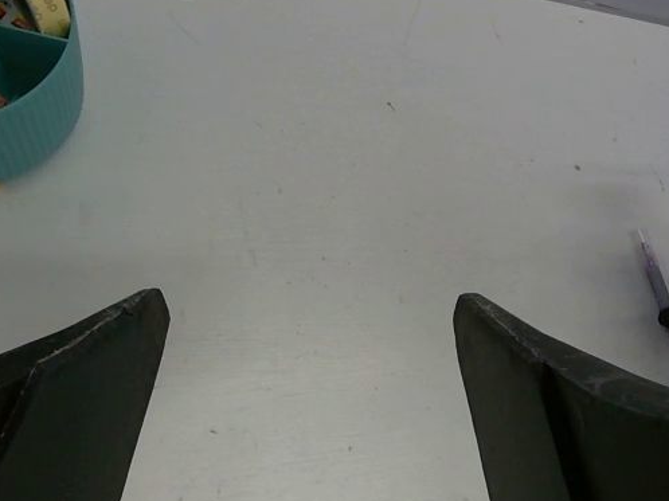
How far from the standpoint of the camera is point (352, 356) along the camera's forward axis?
1.276 ft

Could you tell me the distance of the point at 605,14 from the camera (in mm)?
634

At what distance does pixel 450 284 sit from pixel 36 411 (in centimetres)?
37.8

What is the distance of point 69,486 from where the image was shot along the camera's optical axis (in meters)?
0.10

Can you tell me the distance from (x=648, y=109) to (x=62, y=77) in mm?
599

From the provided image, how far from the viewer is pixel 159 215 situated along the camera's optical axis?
1.228ft

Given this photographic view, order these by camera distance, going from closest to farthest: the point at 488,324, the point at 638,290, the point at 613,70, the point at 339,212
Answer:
the point at 488,324 < the point at 339,212 < the point at 638,290 < the point at 613,70

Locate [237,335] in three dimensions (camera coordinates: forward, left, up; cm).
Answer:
(36.6, 6.8, -5.9)

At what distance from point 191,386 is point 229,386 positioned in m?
0.03

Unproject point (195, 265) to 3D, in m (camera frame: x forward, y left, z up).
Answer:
(0.372, 0.098, -0.010)

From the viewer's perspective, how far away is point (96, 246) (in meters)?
0.35

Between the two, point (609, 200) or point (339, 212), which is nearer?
point (339, 212)

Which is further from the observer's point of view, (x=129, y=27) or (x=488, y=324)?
(x=129, y=27)

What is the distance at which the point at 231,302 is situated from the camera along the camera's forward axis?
37.2 centimetres

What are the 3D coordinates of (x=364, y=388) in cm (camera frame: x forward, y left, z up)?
(38.4, -2.2, -10.0)

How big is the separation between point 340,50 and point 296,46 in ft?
0.14

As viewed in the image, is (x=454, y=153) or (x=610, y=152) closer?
(x=454, y=153)

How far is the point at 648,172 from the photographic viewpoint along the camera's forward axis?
0.56m

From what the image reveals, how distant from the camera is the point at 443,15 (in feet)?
1.77

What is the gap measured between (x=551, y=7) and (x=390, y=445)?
52.0cm

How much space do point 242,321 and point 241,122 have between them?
16.0 centimetres

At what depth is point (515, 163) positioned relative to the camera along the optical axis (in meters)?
0.50

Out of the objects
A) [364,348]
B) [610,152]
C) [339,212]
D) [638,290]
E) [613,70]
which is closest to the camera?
[364,348]
